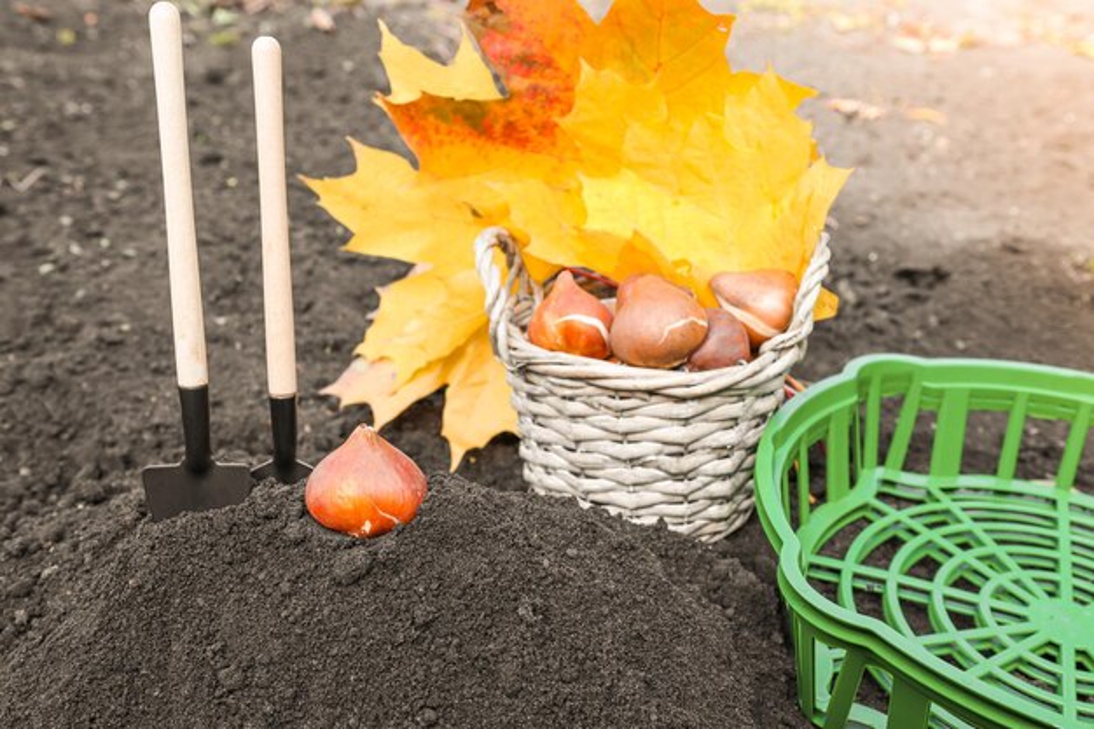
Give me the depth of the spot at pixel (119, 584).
It's 23.2 inches away.

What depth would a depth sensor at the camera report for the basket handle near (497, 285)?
25.8 inches.

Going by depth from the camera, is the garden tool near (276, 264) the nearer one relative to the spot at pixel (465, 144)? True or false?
true

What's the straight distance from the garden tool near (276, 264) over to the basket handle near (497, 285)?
That's roughly 3.6 inches.

